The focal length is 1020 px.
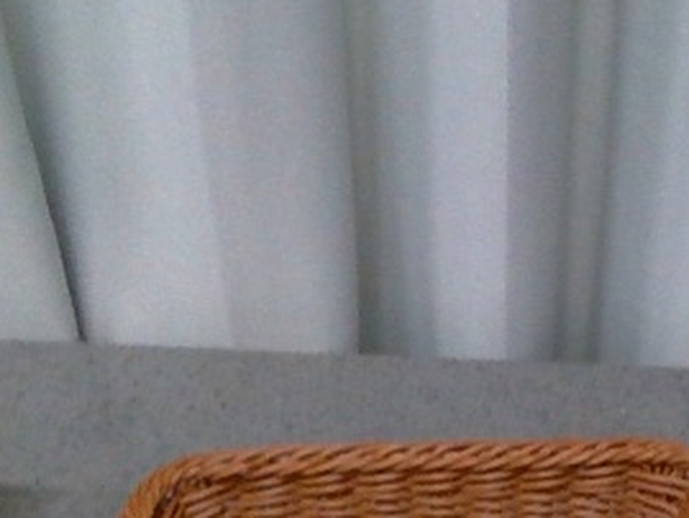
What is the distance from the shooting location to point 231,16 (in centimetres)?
51.8

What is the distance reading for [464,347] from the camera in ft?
2.002

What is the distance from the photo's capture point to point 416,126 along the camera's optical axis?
561mm

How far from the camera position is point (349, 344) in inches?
24.50

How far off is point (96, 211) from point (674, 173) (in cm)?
32.4

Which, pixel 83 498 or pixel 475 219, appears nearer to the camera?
pixel 83 498

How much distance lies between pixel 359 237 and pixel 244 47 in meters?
0.131

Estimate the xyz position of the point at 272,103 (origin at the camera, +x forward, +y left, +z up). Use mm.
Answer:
(541, 35, 78)

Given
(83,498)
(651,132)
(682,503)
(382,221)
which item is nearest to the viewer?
(682,503)

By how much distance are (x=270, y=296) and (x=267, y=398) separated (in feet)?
0.199

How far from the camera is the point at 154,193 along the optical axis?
58.2 cm

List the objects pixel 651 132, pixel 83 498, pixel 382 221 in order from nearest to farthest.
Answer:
1. pixel 83 498
2. pixel 651 132
3. pixel 382 221

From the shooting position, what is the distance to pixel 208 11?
516mm

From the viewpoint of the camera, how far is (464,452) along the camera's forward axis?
407 millimetres

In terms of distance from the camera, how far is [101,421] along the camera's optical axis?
57.0cm

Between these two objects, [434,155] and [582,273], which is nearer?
[434,155]

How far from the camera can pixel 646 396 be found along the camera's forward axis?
564 mm

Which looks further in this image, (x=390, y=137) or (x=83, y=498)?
(x=390, y=137)

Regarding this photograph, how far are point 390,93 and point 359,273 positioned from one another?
0.111 meters

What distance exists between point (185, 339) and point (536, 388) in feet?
0.702

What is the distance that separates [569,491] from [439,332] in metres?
0.215

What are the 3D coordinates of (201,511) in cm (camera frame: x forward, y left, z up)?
(41.3, 5.8, -10.2)

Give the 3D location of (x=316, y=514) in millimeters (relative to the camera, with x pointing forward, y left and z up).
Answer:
(416, 12, -105)
